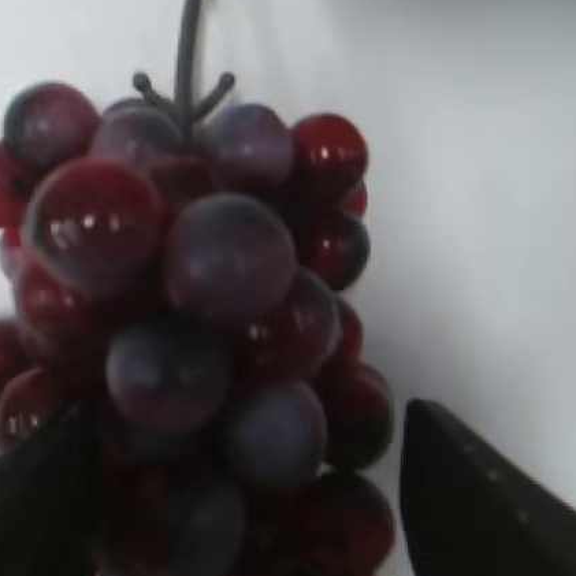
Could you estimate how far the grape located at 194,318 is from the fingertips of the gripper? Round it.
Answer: 4 centimeters
